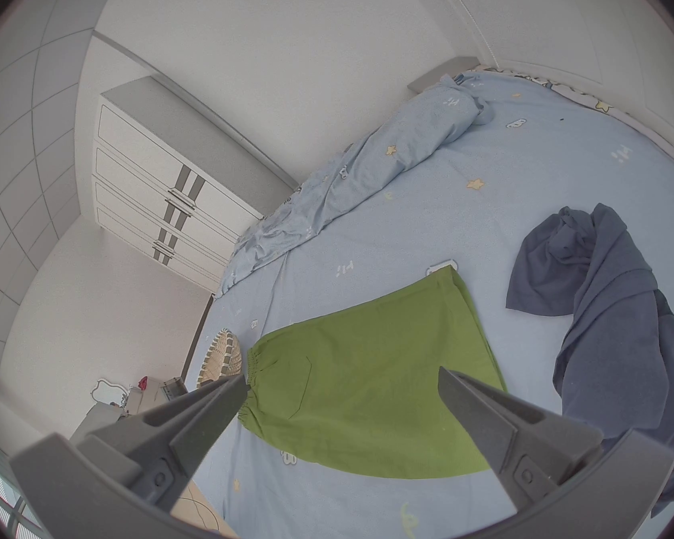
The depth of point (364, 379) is 0.286 meters.
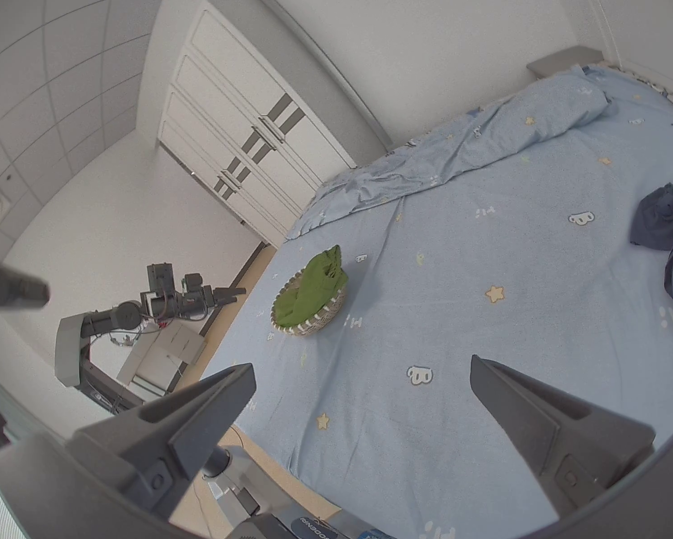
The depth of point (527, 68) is 0.822 meters.
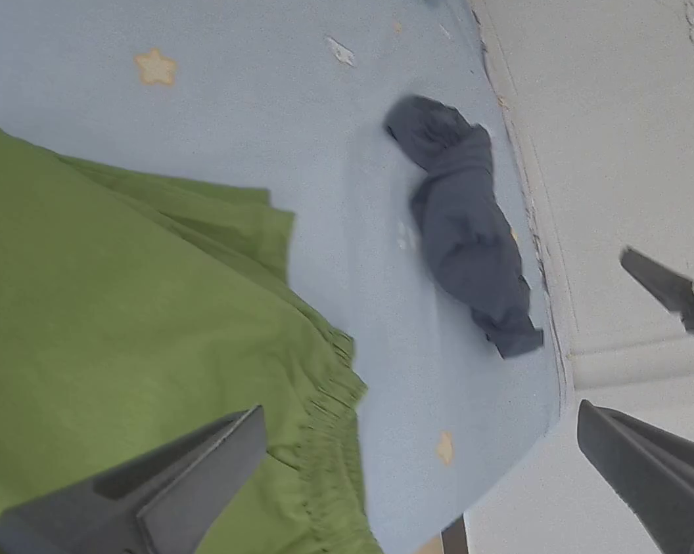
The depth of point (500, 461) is 0.405 meters.
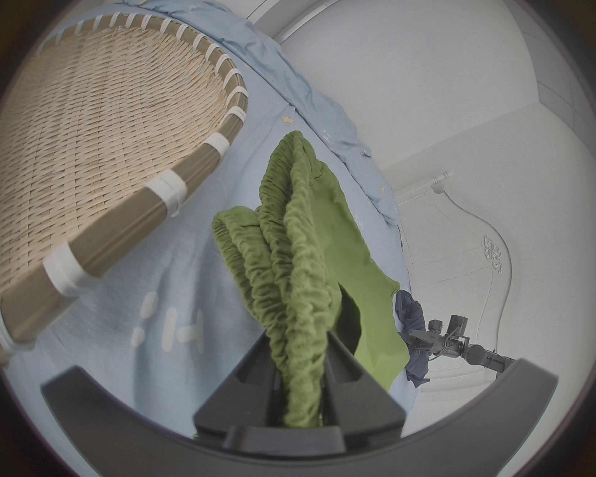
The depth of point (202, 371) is 0.079 meters.
